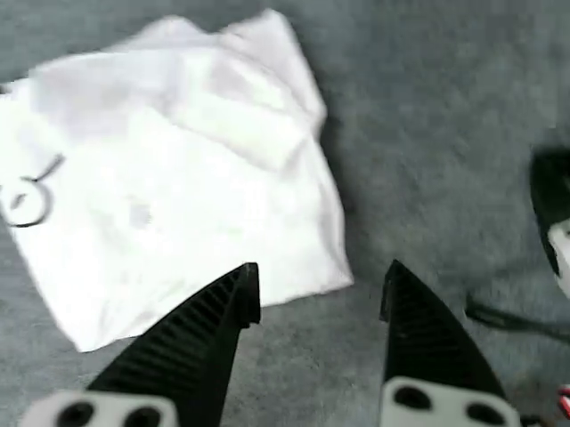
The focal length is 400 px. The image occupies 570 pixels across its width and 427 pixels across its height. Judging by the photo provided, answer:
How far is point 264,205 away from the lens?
22.9 centimetres

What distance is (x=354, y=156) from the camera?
0.23 m

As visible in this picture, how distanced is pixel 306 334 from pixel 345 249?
6.1 cm

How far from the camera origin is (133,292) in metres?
0.24

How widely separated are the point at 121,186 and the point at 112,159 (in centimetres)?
1.5

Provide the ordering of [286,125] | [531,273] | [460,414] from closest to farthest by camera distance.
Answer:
[460,414] < [286,125] < [531,273]

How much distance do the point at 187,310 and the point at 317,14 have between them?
0.17m

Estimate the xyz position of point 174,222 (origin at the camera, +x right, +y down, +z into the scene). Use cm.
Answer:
(-5.7, 0.8, 23.2)

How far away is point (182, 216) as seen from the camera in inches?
9.10

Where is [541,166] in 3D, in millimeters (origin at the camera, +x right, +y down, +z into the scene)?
(140, -22, 214)

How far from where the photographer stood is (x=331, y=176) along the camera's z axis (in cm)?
22.8

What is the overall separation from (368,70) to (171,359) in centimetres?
18.0

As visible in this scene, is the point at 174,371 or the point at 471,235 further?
the point at 471,235

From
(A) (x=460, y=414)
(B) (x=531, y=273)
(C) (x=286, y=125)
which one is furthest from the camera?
(B) (x=531, y=273)

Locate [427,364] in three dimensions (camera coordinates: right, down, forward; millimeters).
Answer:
(32, 33, 86)

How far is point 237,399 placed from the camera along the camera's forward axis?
0.871 feet

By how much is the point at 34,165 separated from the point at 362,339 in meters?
0.22

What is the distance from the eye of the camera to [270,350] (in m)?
0.26

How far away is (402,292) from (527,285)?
0.610ft

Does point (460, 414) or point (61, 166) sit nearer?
point (460, 414)

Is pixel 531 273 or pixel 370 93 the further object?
pixel 531 273

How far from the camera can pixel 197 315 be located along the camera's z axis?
0.10m

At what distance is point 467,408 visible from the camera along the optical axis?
7.4cm
